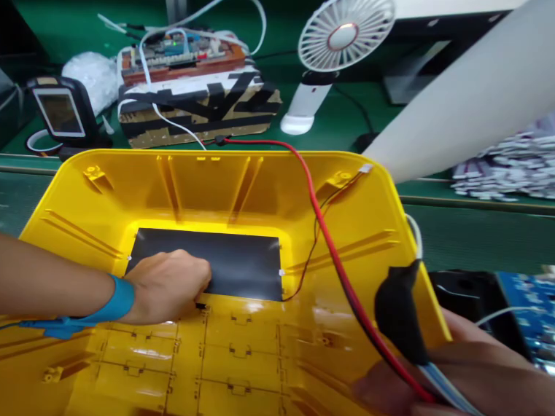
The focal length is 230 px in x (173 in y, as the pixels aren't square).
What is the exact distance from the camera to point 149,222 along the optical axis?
29.5cm

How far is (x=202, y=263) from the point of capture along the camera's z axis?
7.80 inches

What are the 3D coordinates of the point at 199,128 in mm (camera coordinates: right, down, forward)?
(-121, -175, 379)

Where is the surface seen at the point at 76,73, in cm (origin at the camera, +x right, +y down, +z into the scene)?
(-35.3, -34.3, 35.0)

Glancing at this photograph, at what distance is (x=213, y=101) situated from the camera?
343mm

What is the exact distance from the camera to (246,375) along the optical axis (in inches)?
8.87

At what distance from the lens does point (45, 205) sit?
4.62 inches

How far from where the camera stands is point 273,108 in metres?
0.402

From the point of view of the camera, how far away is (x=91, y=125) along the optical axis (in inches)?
12.04

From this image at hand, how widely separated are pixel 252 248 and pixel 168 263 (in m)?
0.453

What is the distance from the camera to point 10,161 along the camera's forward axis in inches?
11.31

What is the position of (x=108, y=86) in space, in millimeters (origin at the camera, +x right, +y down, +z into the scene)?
(-314, -326, 393)

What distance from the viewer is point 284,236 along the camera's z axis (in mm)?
334
